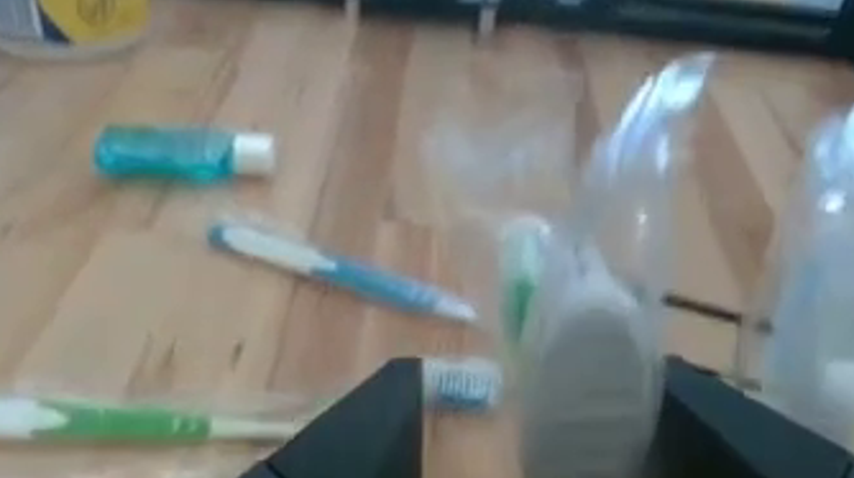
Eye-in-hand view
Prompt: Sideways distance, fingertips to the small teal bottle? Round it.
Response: left by 7 inches

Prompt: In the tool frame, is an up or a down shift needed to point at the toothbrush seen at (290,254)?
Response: down

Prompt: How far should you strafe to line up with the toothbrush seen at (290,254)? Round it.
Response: left by 4 inches

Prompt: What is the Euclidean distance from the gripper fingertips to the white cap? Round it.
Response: roughly 14 inches

